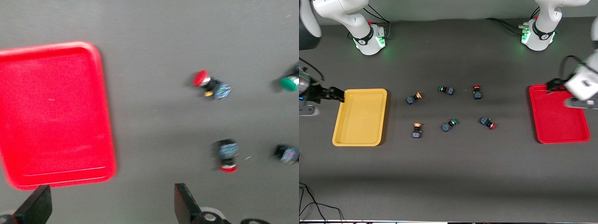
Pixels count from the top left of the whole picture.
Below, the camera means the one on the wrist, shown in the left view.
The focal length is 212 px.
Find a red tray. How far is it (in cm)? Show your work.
Pixel: (43, 112)
Edge pixels: (33, 47), (54, 186)
Size in the image = sqrt((54 - 33)**2 + (186 - 47)**2) = 141 px
True size ~ 33.5 cm
Depth = focal length * true size / size in the image = 212 * 33.5 / 141 = 50.4 cm
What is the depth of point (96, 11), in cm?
43.6
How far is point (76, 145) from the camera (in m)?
0.521
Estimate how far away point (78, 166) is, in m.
0.537
